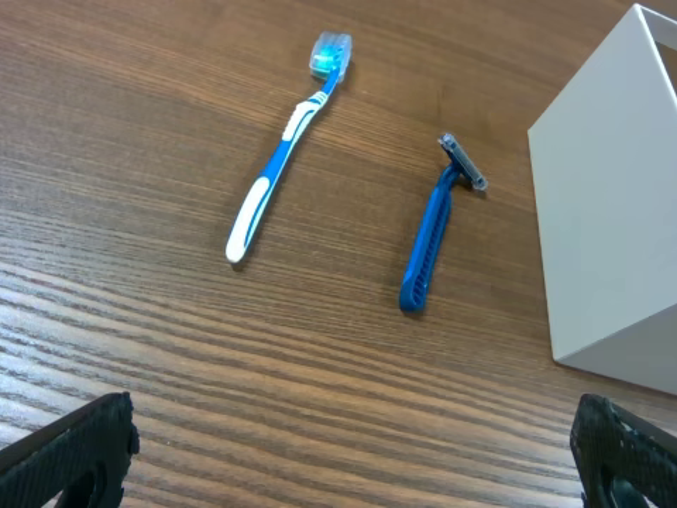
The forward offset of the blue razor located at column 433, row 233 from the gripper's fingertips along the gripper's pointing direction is 16.0cm.
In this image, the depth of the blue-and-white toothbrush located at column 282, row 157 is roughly 24.4cm.
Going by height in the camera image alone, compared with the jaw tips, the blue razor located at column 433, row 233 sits higher.
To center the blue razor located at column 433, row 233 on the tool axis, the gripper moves 4.3cm to the right and 2.8cm down.
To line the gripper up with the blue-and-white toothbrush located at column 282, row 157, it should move 3.9cm to the left and 1.1cm up.
